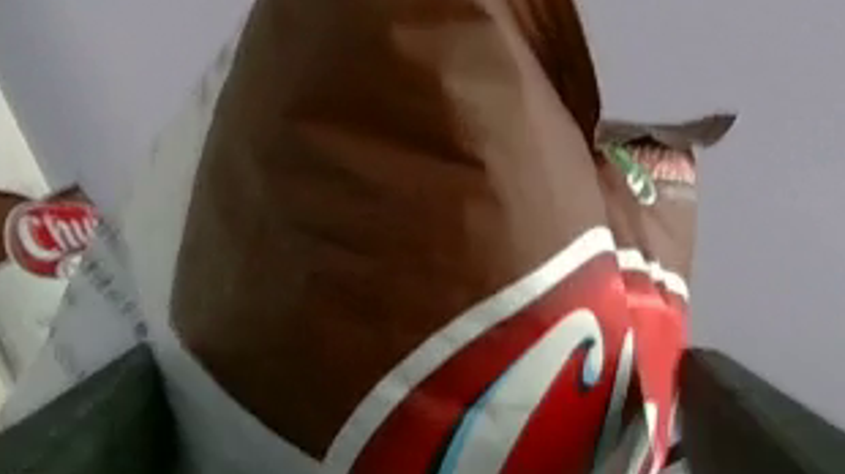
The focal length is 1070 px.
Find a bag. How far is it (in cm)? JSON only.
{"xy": [396, 262], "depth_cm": 11.4}
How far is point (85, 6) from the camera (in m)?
1.01
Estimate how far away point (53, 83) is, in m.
1.02
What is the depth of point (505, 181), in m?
0.12
